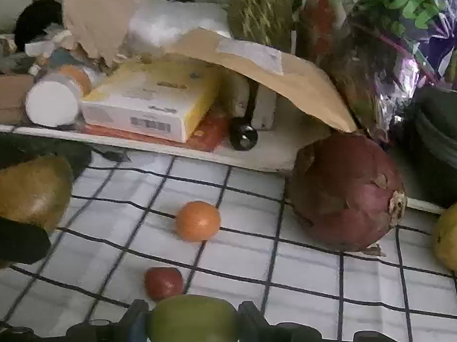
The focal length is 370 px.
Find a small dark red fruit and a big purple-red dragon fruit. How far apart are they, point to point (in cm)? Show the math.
Small dark red fruit: pixel (164, 282), depth ≈ 20.3 cm
Big purple-red dragon fruit: pixel (348, 194), depth ≈ 19.9 cm
Gap in the image plane ≈ 11.7 cm
Depth gap = 20.3 - 19.9 = 0.4 cm
Total distance = √(gap in the image plane² + depth gap²) = √(11.7² + 0.4²) = 11.7 cm
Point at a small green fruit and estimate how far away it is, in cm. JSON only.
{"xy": [194, 328], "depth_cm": 12.8}
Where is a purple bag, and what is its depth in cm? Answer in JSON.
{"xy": [419, 28], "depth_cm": 24.1}
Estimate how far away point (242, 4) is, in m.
0.356
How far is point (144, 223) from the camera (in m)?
0.254
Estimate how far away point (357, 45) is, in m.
0.291
